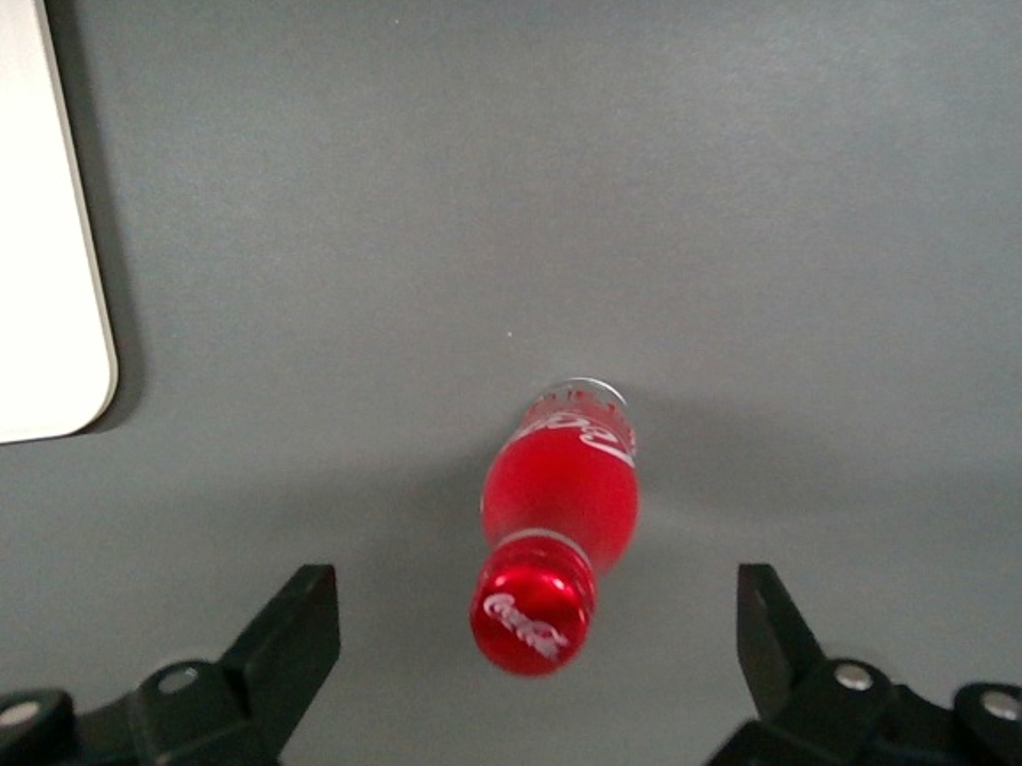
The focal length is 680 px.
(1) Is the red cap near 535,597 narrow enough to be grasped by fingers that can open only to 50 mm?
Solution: Yes
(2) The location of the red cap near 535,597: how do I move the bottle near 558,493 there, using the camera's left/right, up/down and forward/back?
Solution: Left 4 mm, down 12 mm, back 49 mm
